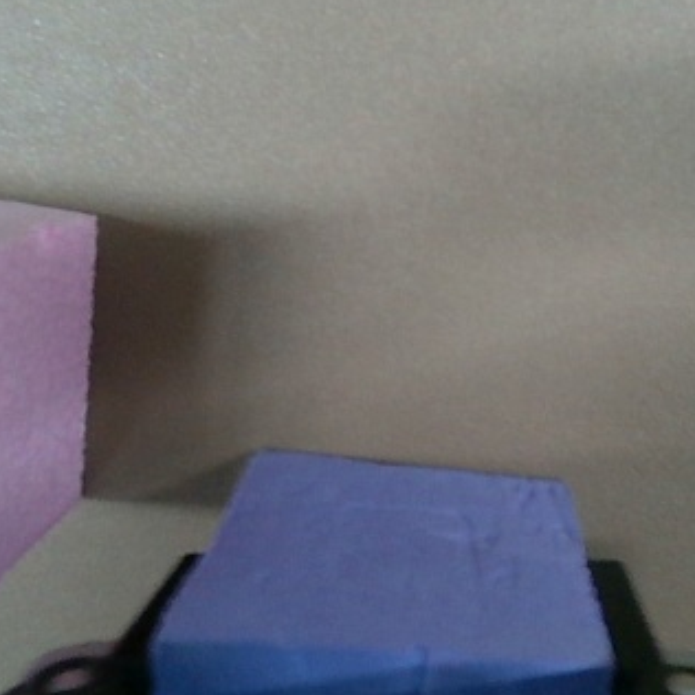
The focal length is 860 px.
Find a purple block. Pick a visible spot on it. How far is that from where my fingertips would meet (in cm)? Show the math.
Where the fingertips would meet: pixel (402, 622), depth ≈ 16.4 cm
Purple block: pixel (383, 643), depth ≈ 11.4 cm
Ahead = object depth − fingertip depth = 11.4 − 16.4 = -5.0 cm
Right of the fingertips ≈ 0.1 cm
Down from the fingertips ≈ -1.6 cm
Distance = √(ahead² + right² + down²) = √((-5.0)² + 0.1² + (-1.6)²) = 5.3 cm
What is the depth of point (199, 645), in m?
0.111
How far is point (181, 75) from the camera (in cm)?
15.4
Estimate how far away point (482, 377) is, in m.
0.166
